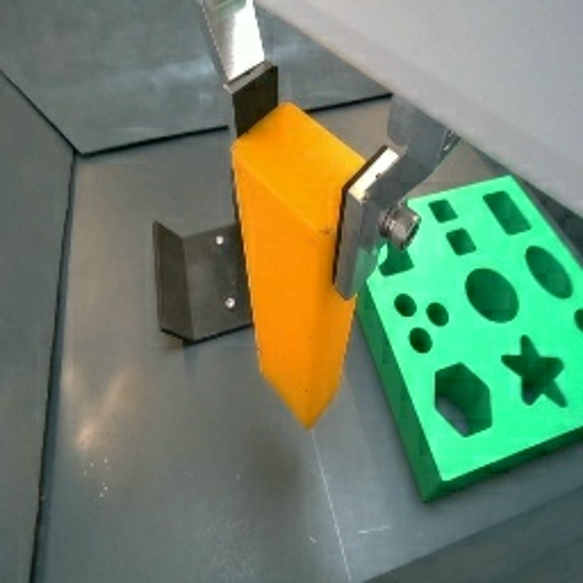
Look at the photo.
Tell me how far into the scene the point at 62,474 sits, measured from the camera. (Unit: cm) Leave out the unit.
32.7
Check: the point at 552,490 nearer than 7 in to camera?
nope
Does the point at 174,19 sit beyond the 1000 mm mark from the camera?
nope
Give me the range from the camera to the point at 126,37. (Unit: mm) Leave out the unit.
519
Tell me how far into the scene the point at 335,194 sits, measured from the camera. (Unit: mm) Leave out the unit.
128
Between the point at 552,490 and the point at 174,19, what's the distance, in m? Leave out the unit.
0.643
